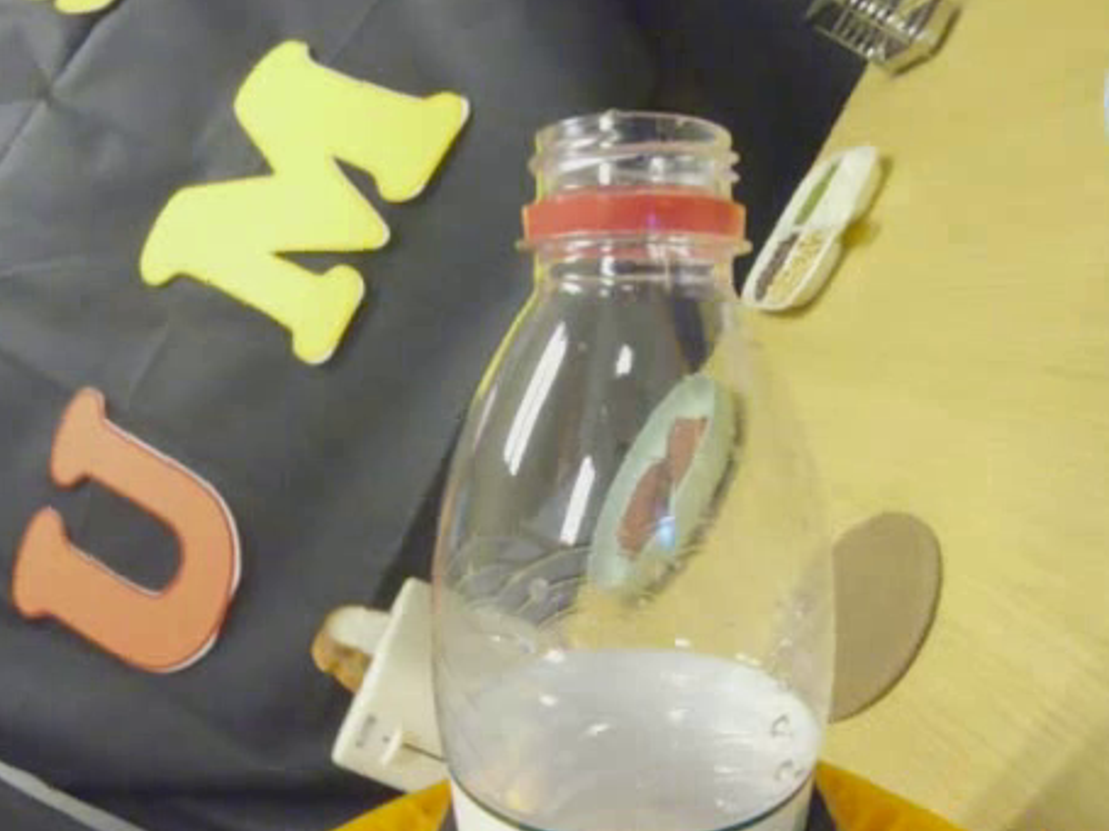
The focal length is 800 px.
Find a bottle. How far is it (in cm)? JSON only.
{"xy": [634, 556], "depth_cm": 9.3}
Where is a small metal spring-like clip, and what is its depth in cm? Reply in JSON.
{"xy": [883, 15], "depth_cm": 55.0}
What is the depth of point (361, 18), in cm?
73.9
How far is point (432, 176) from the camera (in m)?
0.77
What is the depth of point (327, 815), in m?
0.84
